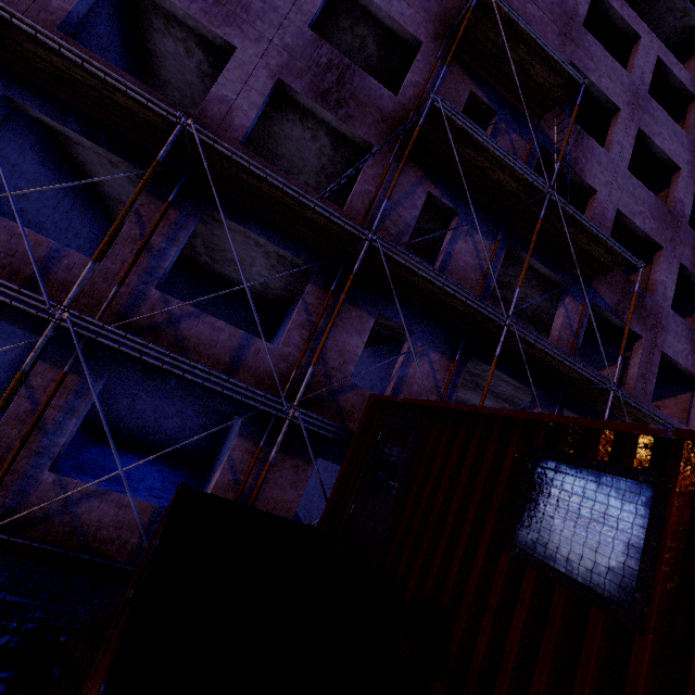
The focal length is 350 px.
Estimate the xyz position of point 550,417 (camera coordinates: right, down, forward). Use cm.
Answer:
(182, 63, 312)

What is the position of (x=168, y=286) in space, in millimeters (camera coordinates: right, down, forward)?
(-7615, -2615, 14812)

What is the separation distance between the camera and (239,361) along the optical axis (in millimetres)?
7914

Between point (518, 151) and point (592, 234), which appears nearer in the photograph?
point (592, 234)

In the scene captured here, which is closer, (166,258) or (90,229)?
(166,258)

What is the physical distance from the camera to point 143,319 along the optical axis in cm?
732

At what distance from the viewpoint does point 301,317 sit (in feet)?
27.9

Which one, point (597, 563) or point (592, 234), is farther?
point (592, 234)

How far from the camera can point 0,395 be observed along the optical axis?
1241 cm

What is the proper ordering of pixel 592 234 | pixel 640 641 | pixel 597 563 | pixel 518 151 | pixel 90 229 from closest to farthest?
pixel 640 641 < pixel 597 563 < pixel 592 234 < pixel 518 151 < pixel 90 229

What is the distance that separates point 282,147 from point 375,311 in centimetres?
705

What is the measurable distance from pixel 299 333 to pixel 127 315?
143 inches

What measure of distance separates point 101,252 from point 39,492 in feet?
15.4

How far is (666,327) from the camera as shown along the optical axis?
13445mm

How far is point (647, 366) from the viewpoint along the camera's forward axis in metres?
12.9

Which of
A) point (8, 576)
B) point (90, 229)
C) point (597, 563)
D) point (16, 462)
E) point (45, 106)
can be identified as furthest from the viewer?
point (90, 229)

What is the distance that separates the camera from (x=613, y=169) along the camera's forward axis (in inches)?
515

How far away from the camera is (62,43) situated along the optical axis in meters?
5.69

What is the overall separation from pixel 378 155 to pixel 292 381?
6615 mm

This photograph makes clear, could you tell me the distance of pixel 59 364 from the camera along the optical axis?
22.2 ft

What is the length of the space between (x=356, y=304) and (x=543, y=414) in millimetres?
6278

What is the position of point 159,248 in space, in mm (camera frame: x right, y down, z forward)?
(-4081, -2152, 7527)

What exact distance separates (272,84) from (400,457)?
936 cm
